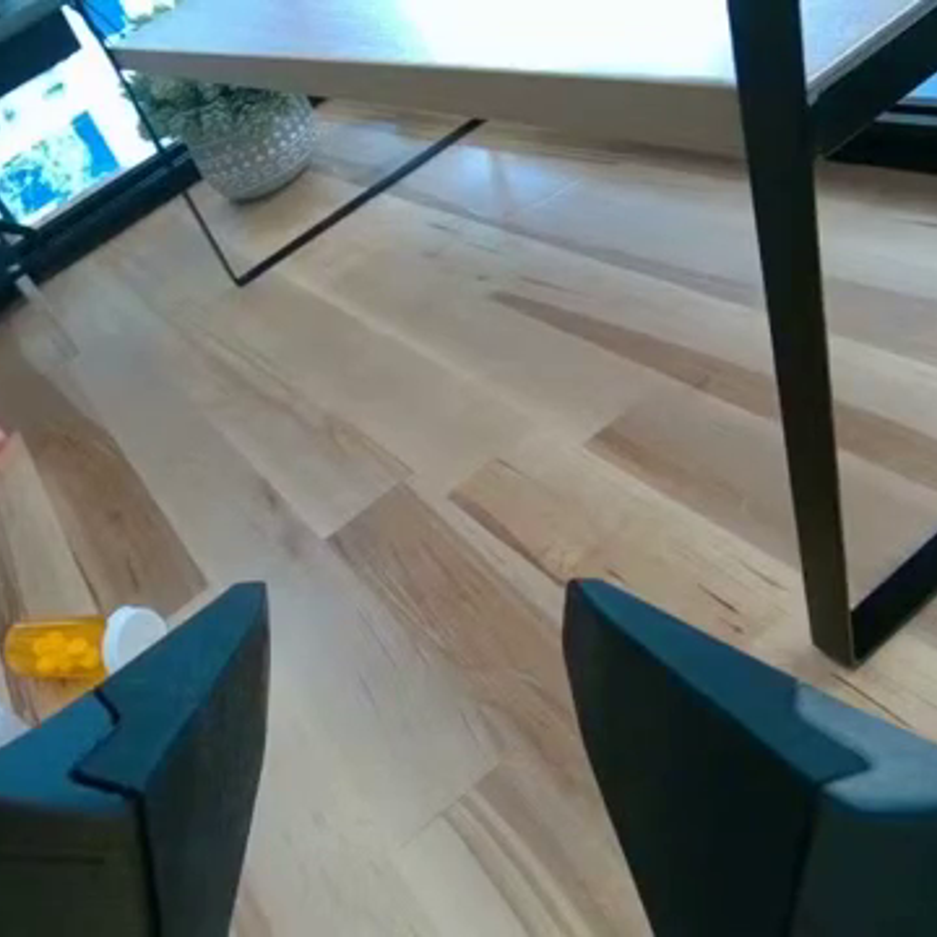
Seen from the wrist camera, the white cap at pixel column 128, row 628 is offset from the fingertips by 0.087 m to the left.
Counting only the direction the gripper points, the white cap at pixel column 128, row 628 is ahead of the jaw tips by 0.157 m.
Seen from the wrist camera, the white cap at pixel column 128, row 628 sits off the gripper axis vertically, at 0.098 m down.
